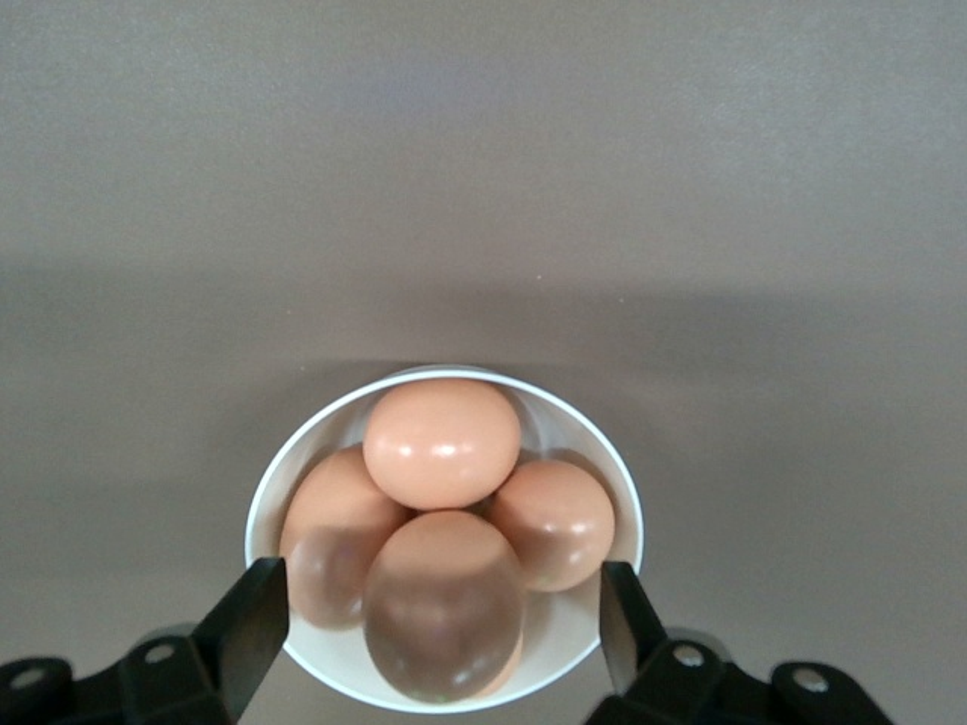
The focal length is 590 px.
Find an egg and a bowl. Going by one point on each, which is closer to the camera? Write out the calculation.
Egg: at (441, 441), depth ≈ 16.4 cm
Bowl: at (555, 429), depth ≈ 19.2 cm
Depths: 16.4 < 19.2
Answer: egg
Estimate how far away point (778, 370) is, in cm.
21.8
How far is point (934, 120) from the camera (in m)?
0.20
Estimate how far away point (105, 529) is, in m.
0.21
